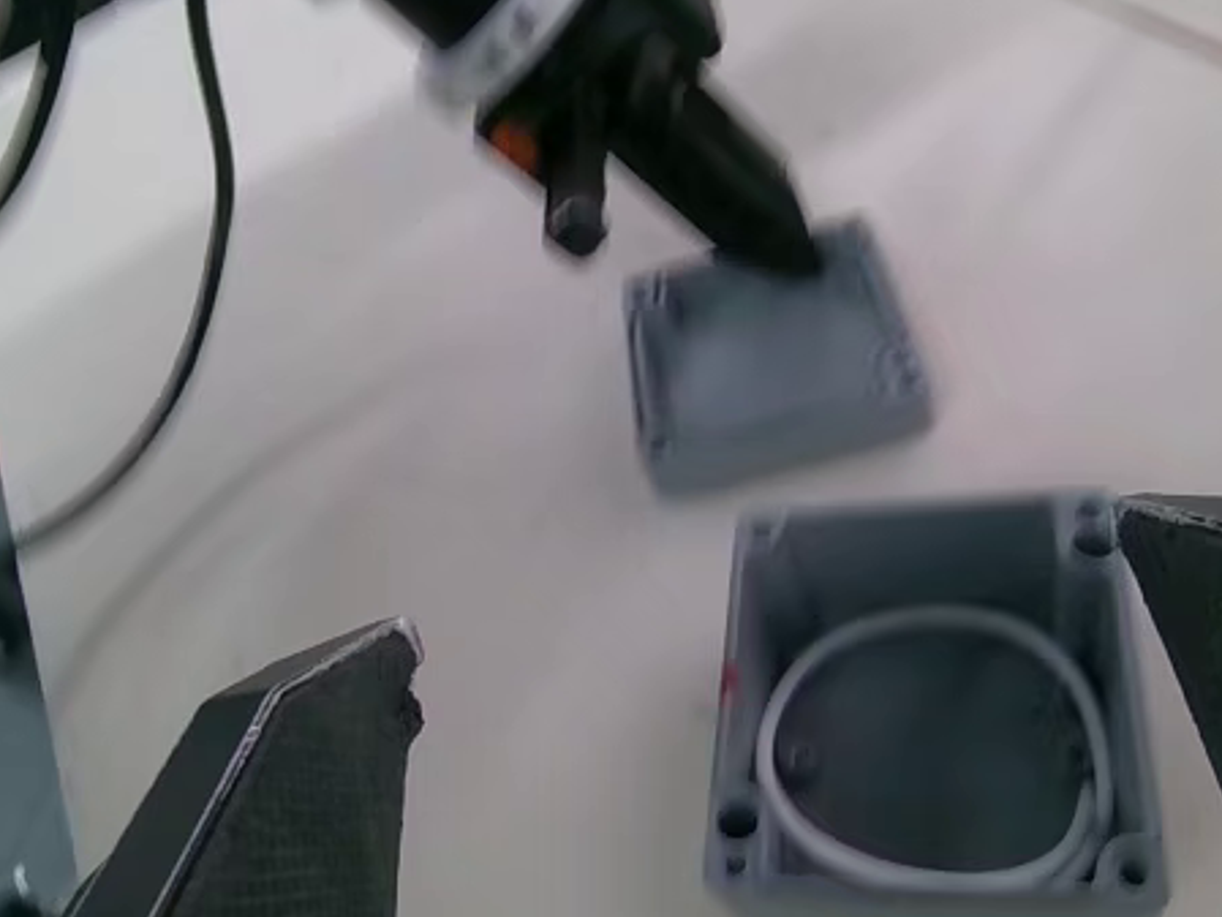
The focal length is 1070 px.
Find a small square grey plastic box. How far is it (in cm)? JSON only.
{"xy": [940, 757], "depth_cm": 19.1}
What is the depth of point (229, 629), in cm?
26.5
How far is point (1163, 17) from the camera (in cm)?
35.3
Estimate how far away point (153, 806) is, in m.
0.070
